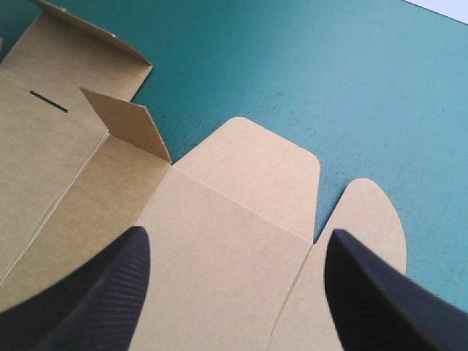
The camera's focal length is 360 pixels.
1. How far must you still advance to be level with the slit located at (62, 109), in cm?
around 35.2 centimetres
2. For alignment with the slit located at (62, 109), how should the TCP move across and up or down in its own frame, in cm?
left 22.0 centimetres; down 3.2 centimetres
